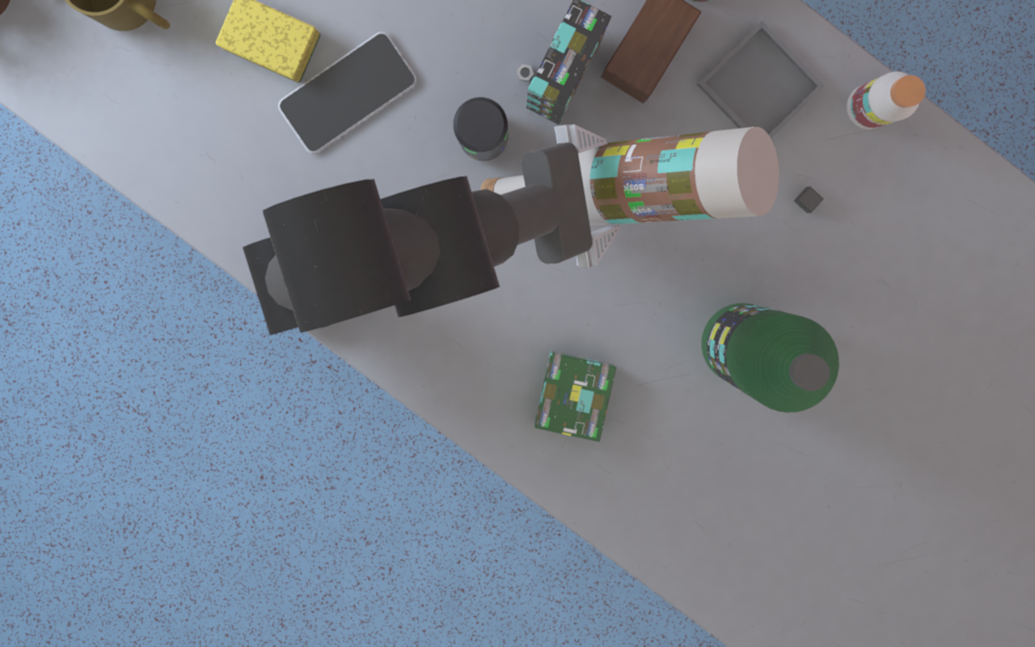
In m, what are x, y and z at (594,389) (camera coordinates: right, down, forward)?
(0.082, 0.070, 1.305)

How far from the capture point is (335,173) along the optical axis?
131.8cm

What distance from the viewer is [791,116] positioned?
130.1cm

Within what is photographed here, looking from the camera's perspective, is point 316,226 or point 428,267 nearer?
point 316,226

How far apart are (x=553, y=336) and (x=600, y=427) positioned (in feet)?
0.363

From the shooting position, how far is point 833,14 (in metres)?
1.963

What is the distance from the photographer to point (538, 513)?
6.601ft

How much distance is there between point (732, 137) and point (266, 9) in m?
0.527

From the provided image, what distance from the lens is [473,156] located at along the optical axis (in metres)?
1.268

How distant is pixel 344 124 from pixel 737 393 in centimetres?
51.4

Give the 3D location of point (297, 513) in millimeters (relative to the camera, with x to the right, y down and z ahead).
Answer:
(-360, 312, 2010)

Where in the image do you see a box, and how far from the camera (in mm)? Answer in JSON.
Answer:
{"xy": [575, 396], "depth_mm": 1305}

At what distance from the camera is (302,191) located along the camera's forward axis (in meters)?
1.319

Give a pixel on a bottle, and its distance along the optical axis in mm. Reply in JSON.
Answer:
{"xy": [771, 356], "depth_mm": 1065}

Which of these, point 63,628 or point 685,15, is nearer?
point 685,15

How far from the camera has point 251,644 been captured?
6.639 ft

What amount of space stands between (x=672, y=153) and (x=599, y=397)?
0.334 m

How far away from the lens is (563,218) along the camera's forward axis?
1060mm

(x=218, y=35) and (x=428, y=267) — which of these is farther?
(x=218, y=35)
